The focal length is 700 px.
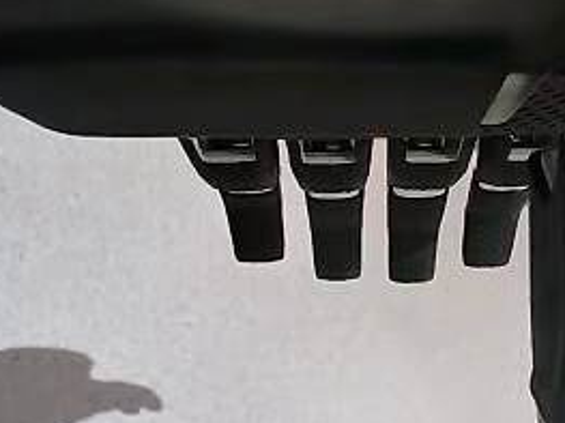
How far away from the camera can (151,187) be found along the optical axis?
0.716 metres

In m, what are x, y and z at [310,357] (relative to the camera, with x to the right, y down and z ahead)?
(0.029, 0.153, 0.723)

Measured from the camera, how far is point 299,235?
31.01 inches

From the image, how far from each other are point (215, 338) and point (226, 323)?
2.0 cm

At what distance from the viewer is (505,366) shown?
34.01 inches

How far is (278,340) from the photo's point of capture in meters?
0.714

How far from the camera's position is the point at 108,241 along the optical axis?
66.6cm

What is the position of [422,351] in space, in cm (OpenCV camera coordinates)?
(16.5, 16.5, 80.5)

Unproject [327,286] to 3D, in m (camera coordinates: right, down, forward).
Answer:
(0.051, 0.084, 0.777)

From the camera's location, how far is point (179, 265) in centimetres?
69.4

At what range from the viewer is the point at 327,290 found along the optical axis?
775 millimetres

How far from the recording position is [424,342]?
2.667 feet

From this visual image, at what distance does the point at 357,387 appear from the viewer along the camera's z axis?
0.737 meters
